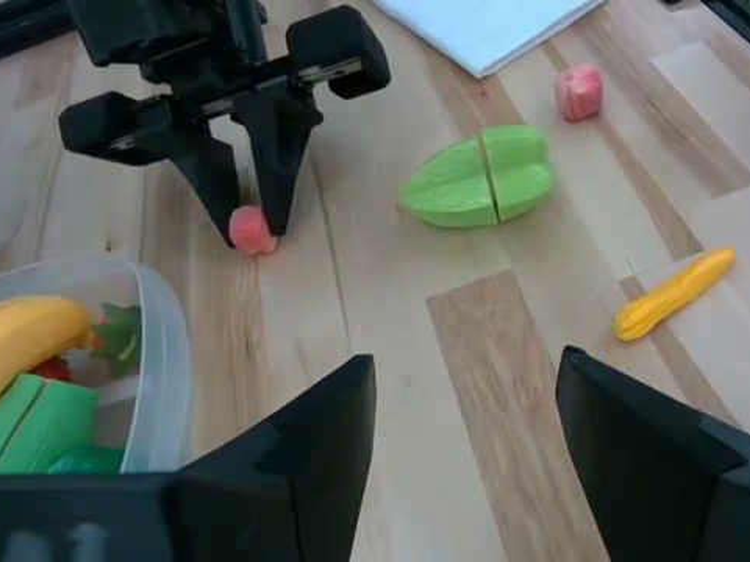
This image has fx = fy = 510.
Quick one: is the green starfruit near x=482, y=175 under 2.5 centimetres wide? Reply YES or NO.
NO.
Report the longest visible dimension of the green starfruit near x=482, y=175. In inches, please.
Estimated 2.9 inches.
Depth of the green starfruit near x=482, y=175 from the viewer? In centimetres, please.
Approximately 24.5 centimetres.
